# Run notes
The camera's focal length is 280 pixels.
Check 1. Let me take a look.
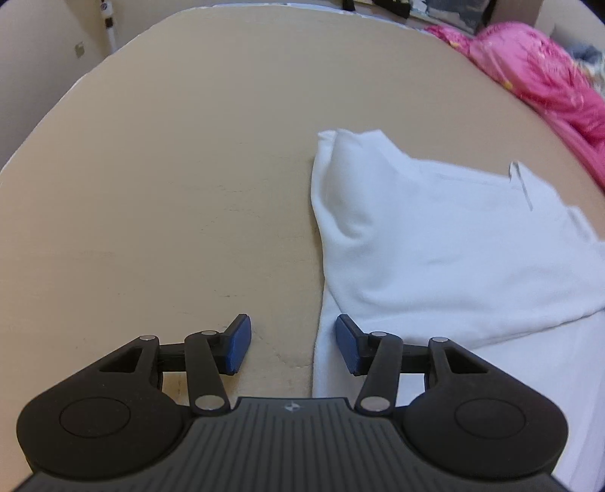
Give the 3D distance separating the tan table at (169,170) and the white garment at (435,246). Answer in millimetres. Roughly 249mm.
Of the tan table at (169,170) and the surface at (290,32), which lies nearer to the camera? The tan table at (169,170) is in front.
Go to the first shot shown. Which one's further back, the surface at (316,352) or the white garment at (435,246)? The white garment at (435,246) is deeper.
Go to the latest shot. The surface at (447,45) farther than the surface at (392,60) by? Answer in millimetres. The surface at (447,45) is 348mm farther back.
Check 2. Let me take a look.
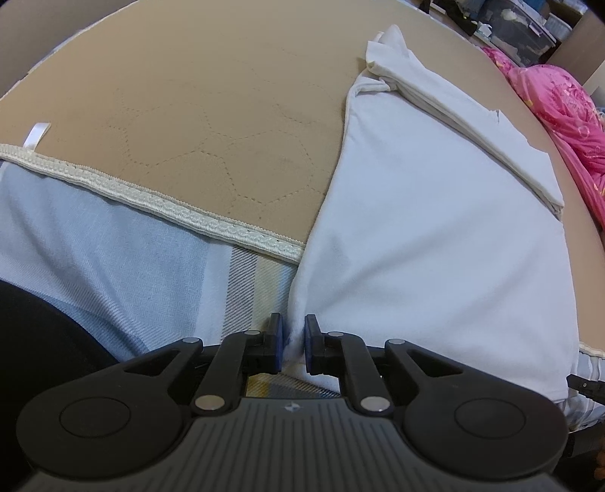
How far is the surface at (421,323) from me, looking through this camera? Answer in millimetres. Approximately 169mm.
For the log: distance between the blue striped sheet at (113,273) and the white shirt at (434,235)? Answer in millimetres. Just about 228mm.
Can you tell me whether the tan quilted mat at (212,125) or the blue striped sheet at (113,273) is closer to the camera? The blue striped sheet is in front.
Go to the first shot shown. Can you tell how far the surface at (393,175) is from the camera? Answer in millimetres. Approximately 238mm.
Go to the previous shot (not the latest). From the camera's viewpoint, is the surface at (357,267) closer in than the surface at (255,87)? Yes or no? Yes.
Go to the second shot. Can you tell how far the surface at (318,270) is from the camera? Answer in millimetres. Depth: 162mm.
